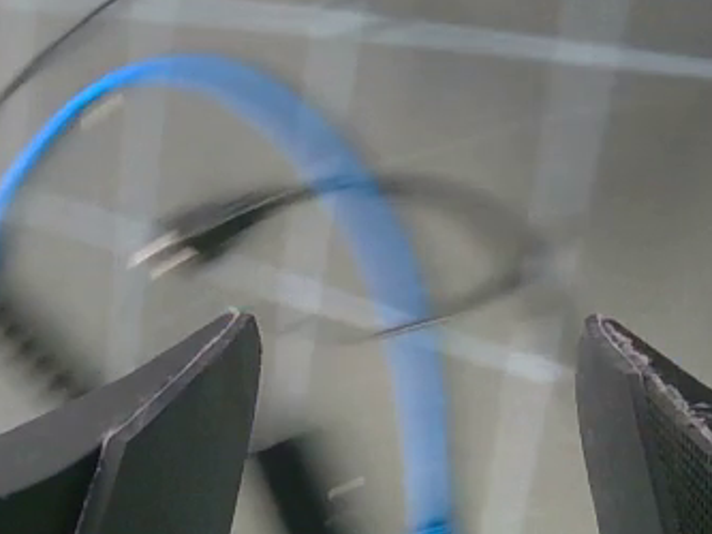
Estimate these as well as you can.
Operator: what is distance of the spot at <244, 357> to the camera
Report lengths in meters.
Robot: approximately 0.137 m
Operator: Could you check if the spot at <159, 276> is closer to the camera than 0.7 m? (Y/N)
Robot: Y
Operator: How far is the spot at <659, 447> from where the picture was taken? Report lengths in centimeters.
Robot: approximately 10.1 cm
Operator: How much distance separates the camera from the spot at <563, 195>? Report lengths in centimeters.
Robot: approximately 27.8 cm
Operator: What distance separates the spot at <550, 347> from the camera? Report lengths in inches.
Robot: approximately 11.3 in
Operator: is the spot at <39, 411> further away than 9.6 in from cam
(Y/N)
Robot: Y
